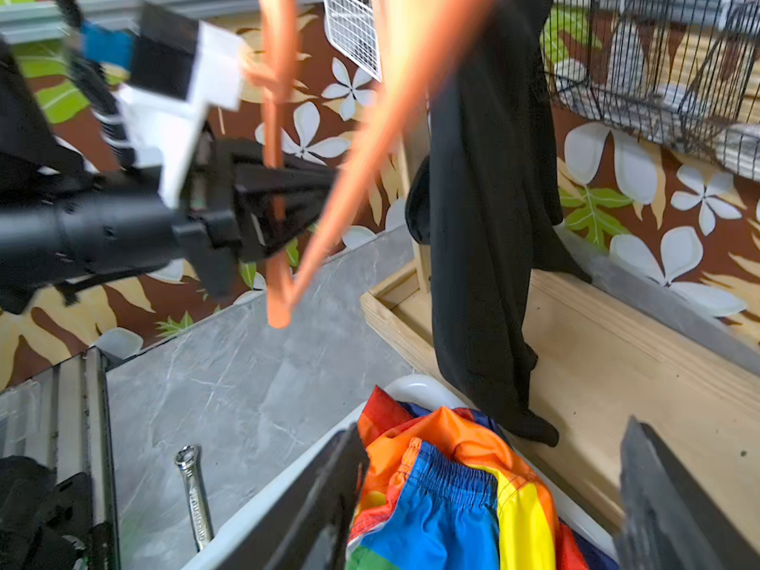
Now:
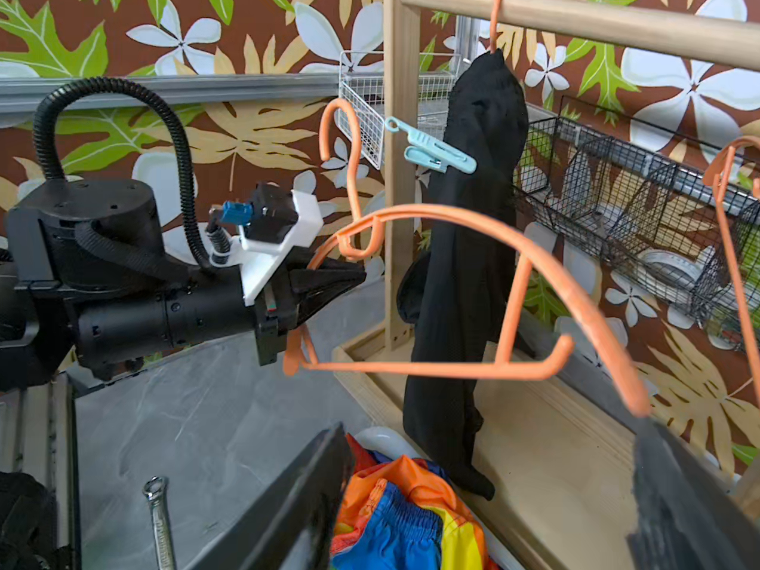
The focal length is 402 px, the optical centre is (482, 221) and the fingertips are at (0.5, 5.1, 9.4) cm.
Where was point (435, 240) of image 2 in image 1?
[436, 124]
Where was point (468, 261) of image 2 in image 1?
[488, 149]
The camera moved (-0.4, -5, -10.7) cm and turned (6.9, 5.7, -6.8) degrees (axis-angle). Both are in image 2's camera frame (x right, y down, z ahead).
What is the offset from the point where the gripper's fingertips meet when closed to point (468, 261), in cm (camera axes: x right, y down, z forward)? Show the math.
In image 1: (488, 149)
Lens distortion: small, but non-square pixels can throw off triangulation
Depth ≈ 35.1 cm
Right of the camera ≈ -1.3 cm
Down from the camera ≈ 3.3 cm
From the fingertips = (right, down, depth) - fingertips = (-1.3, 3.3, 35.1) - (0.5, 5.1, 9.4) = (-1.8, -1.8, 25.7) cm
Would closing now pinch that exact spot? no
